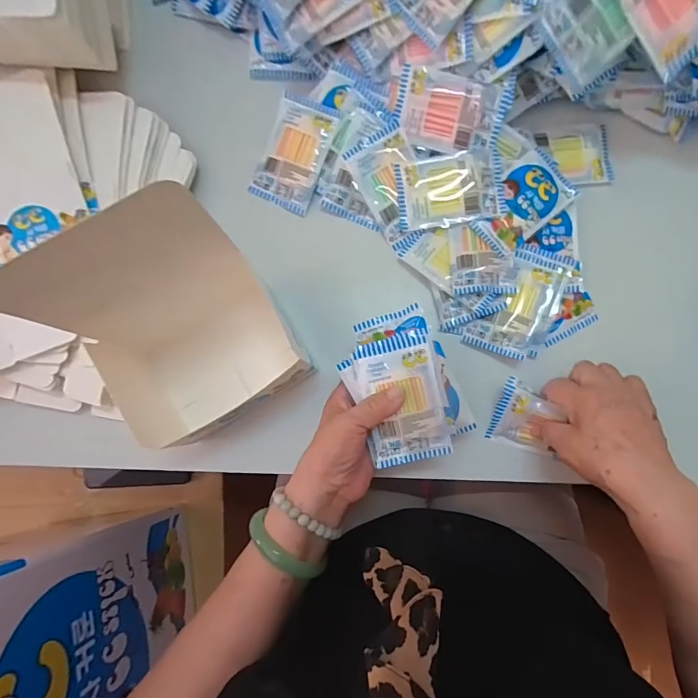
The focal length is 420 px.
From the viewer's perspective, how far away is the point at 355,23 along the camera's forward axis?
1.412ft

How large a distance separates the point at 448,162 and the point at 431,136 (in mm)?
31

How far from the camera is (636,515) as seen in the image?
0.28 meters

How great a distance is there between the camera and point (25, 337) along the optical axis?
1.424ft

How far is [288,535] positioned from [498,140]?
0.42m

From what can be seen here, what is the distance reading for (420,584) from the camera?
0.885ft

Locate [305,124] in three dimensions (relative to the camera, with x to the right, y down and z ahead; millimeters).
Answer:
(-36, -214, 452)

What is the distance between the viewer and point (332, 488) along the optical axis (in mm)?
336

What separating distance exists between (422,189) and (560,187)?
137mm

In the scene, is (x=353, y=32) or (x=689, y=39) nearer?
(x=689, y=39)

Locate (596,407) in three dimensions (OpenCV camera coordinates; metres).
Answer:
(0.202, 0.049, 0.309)

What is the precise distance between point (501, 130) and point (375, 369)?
0.911 ft

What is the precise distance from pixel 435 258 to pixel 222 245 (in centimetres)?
20.0

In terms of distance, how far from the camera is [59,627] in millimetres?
402

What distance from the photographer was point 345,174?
0.44m

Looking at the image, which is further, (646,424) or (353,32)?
(353,32)

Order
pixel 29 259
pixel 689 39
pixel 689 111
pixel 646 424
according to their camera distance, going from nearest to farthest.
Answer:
pixel 29 259, pixel 646 424, pixel 689 39, pixel 689 111

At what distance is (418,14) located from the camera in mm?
412

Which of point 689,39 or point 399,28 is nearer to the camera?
point 689,39

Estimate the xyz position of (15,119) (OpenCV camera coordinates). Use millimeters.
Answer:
(-289, -197, 445)

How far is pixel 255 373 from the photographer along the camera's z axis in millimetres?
432

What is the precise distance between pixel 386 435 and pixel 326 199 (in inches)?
9.69

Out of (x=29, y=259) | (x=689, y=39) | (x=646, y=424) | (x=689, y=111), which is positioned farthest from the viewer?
(x=689, y=111)
